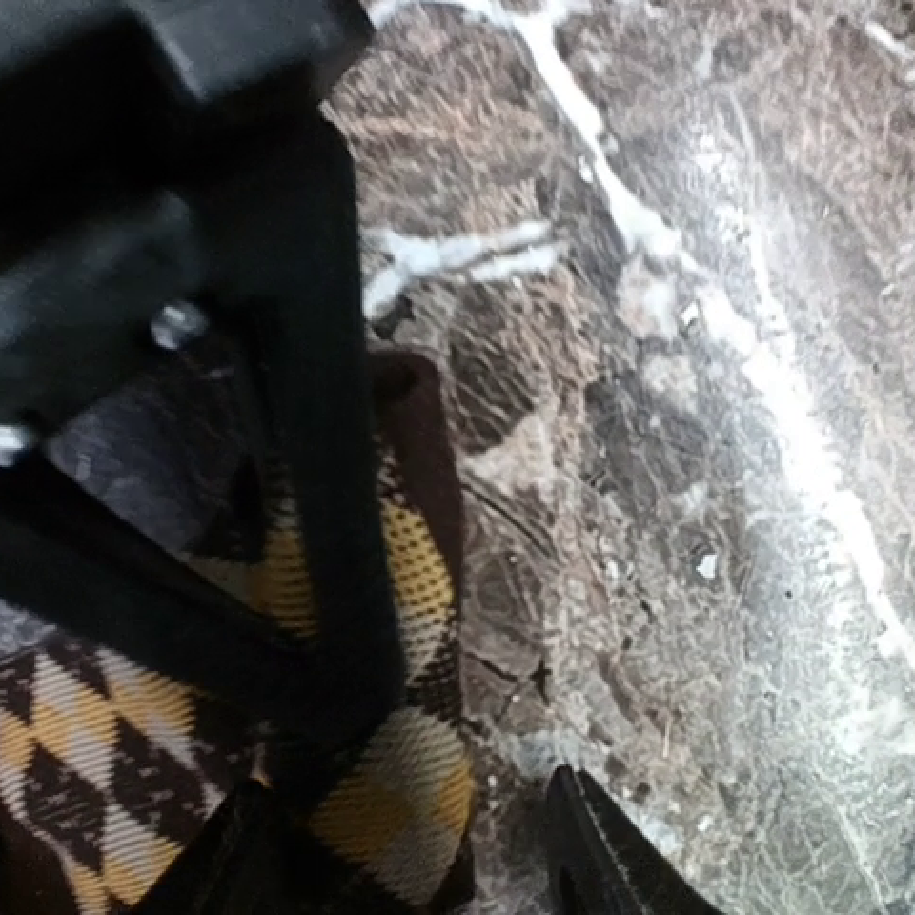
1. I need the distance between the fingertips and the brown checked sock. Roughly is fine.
8 centimeters
